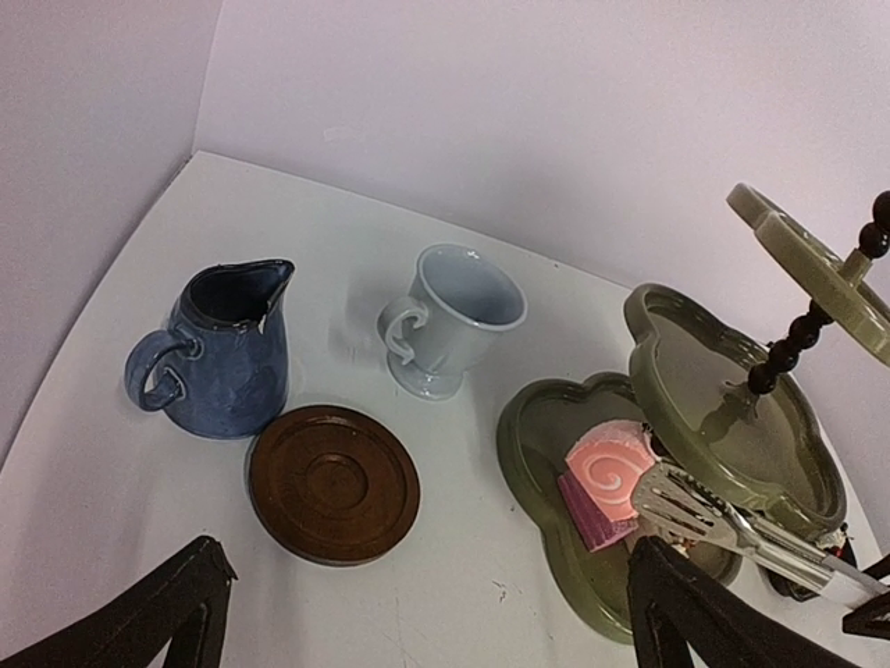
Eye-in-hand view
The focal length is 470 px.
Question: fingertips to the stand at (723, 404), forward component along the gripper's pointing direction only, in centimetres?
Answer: 17.2 centimetres

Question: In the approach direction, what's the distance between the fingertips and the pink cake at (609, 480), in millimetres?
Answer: 156 millimetres

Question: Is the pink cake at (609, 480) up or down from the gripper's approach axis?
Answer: down

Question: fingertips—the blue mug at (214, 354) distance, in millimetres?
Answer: 192 millimetres

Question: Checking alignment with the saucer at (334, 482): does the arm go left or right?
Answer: left

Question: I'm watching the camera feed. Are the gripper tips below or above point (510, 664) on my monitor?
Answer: above

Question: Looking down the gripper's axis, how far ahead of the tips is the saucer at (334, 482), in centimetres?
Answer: 15.0 centimetres

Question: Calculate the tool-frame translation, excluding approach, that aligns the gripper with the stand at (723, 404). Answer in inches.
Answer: right by 8.0 inches and down by 3.2 inches

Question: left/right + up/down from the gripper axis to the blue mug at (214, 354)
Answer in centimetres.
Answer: left by 11.9 centimetres and down by 2.8 centimetres

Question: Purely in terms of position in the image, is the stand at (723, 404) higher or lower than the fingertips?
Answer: higher

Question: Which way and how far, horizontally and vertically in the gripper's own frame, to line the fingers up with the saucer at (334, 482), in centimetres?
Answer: left by 6.1 centimetres and down by 12.0 centimetres

